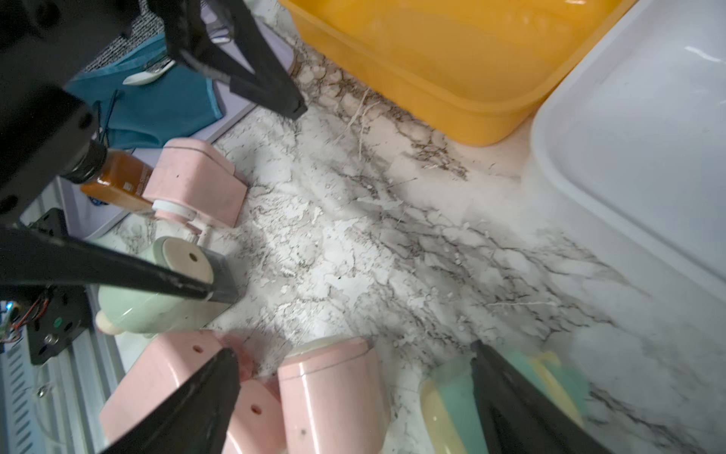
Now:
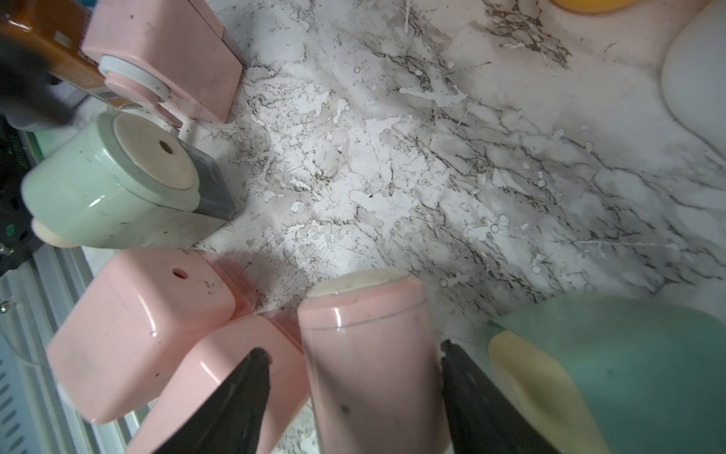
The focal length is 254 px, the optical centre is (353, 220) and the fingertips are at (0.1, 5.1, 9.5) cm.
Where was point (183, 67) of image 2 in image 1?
[206, 199]
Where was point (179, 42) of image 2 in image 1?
[206, 186]
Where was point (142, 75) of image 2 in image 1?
[180, 209]
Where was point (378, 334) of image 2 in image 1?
[323, 379]
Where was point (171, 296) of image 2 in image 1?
[191, 366]
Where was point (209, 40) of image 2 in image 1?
[225, 178]
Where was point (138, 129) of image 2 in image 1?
[177, 249]
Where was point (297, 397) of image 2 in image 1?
[279, 441]
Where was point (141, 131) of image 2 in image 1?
[179, 249]
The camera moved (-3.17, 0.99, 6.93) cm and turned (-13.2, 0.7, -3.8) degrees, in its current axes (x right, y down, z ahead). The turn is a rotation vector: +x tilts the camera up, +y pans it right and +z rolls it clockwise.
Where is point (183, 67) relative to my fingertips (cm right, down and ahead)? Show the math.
In image 1: (206, 199)
Lens distortion: small, but non-square pixels can throw off triangulation
Estimated depth ≈ 16.5 cm
Right of the camera ≈ -11.1 cm
Down from the camera ≈ -9.3 cm
From the fingertips = (right, down, depth) - fingertips = (-11.1, -9.3, 16.5) - (0.1, 5.1, 9.5) = (-11.2, -14.4, 7.0) cm
Would closing now pinch that exact spot? no
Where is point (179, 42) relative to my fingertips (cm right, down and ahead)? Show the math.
In image 1: (206, 186)
Lens distortion: small, but non-square pixels can throw off triangulation
Estimated depth ≈ 15.9 cm
Right of the camera ≈ -10.9 cm
Down from the camera ≈ -10.4 cm
From the fingertips = (right, down, depth) - fingertips = (-10.9, -10.4, 15.9) - (0.1, 5.1, 9.5) = (-11.0, -15.5, 6.4) cm
Would closing now pinch that exact spot? no
